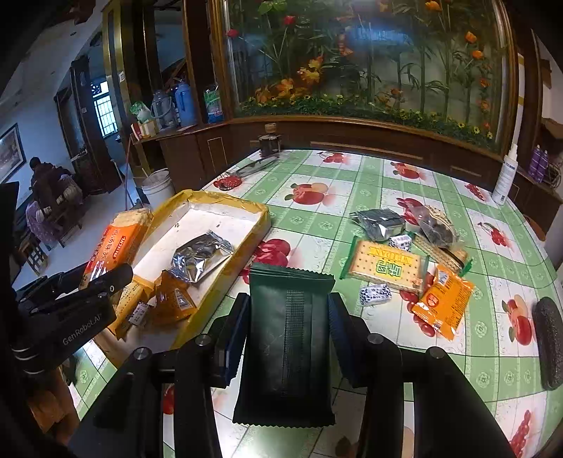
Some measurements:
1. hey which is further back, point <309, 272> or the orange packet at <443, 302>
The orange packet at <443, 302>.
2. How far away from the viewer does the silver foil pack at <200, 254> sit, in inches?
10.6 inches.
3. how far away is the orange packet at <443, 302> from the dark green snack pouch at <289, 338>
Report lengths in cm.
20.5 centimetres.
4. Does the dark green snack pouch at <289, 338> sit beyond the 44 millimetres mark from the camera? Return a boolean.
True
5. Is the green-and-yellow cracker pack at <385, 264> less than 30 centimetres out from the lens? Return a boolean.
True
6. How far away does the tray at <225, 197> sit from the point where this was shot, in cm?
34.7 centimetres.
